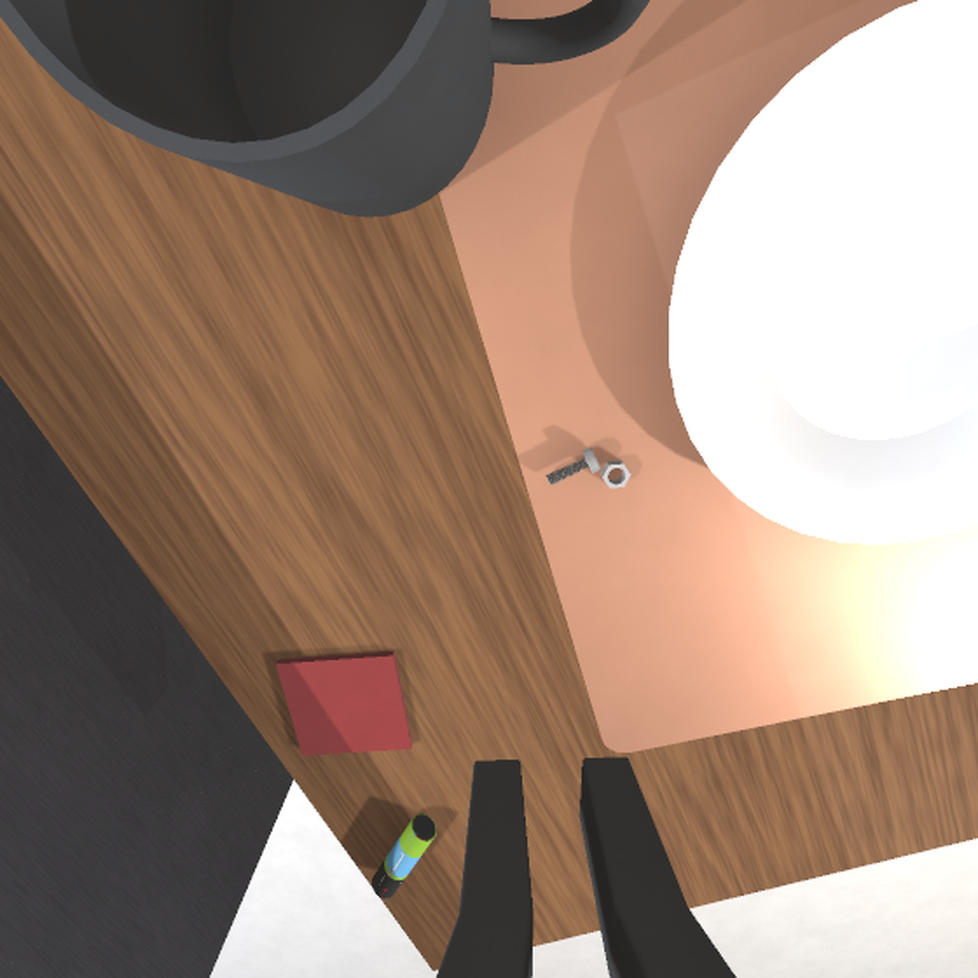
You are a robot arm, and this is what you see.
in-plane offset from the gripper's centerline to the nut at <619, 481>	Right: 4 cm, up: 2 cm
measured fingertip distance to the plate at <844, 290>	19 cm
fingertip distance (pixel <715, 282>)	16 cm
